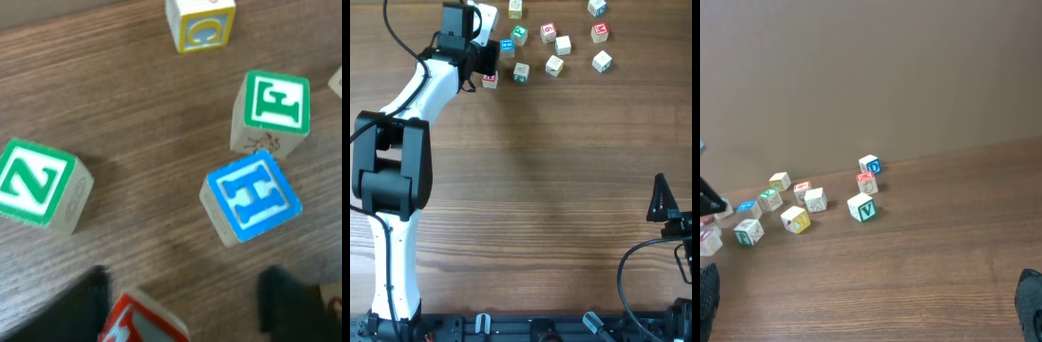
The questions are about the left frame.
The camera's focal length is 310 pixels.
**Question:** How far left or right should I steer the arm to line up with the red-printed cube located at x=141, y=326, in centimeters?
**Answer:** 1.5 cm to the left.

